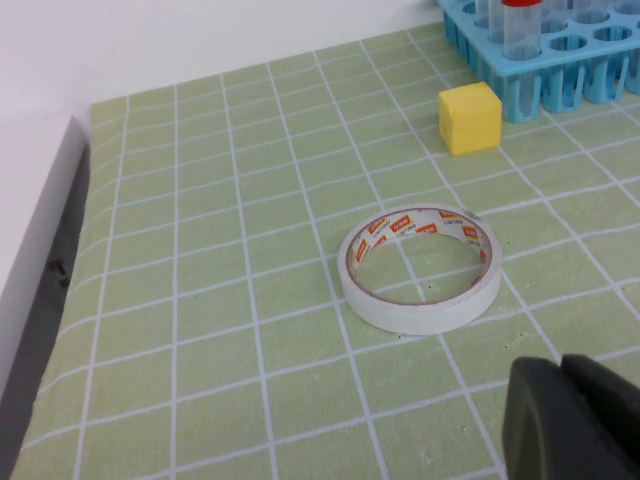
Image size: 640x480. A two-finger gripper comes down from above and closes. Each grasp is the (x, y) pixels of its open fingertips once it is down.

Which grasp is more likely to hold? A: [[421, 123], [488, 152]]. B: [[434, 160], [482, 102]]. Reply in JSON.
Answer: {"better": "A", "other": "blocked"}

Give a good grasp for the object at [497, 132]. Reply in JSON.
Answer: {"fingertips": [[431, 122], [506, 143]]}

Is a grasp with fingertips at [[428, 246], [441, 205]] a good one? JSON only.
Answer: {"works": true}

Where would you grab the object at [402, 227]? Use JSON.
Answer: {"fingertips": [[322, 280], [376, 275]]}

